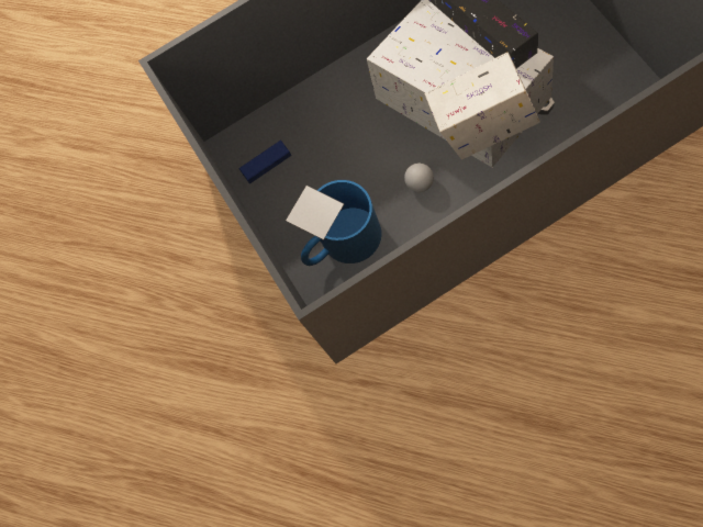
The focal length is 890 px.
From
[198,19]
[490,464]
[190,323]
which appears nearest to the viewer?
[490,464]

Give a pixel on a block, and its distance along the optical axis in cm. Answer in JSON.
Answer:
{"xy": [265, 161], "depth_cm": 126.5}

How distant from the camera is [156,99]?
4.428 feet

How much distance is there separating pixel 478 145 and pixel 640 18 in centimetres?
32.9

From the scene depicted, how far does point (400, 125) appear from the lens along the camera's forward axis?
1264 mm

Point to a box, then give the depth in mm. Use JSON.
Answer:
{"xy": [482, 107], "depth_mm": 970}

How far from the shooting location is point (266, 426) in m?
1.158

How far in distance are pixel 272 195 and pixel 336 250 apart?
6.08 inches

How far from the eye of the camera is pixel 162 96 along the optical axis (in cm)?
108.7

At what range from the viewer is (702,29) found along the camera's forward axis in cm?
105.0

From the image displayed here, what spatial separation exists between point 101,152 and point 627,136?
29.74 inches

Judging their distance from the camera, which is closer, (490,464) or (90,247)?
(490,464)

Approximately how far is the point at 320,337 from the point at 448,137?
0.276 metres

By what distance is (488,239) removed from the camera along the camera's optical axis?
1.090 m

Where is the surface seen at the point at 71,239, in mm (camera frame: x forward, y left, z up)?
(1295, 400, 34)

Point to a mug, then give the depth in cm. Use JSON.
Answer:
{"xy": [347, 225], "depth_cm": 122.3}

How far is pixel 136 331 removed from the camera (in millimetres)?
1232

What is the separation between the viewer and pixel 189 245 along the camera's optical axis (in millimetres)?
1261

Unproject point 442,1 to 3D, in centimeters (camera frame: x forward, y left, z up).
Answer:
(113.0, -11.6, 33.4)

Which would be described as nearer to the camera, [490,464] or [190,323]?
[490,464]

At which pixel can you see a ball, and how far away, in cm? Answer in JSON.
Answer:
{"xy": [419, 178], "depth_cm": 119.2}
